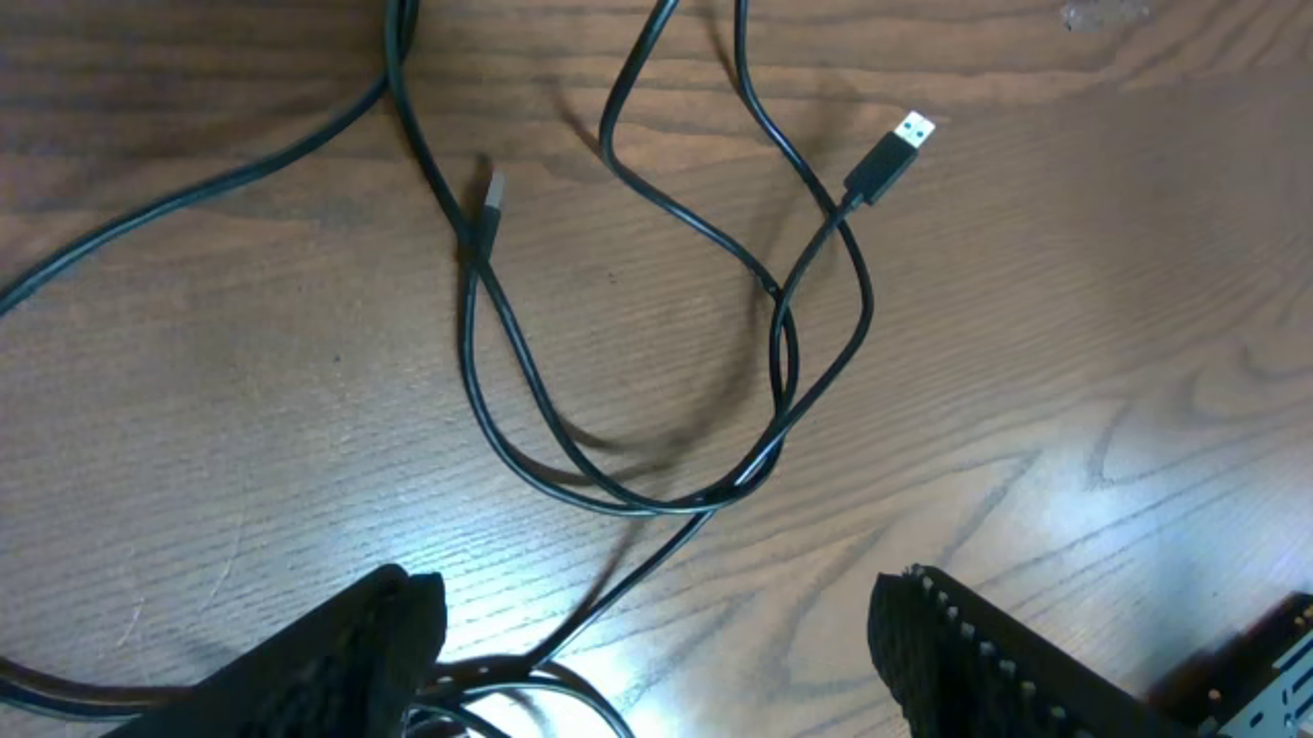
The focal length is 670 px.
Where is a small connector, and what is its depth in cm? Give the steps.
Position in the image: (891, 156)
Opposite edges: (850, 200), (926, 119)
Span in the image = √((926 − 850)² + (200 − 119)²) = 111 px
Actual span ≈ 4.6 cm
Depth = focal length × actual span ÷ span in the image = 670 × 4.6 ÷ 111 = 27.8 cm
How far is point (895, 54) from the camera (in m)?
0.31
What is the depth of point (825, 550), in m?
0.30
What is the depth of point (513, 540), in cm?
24.3
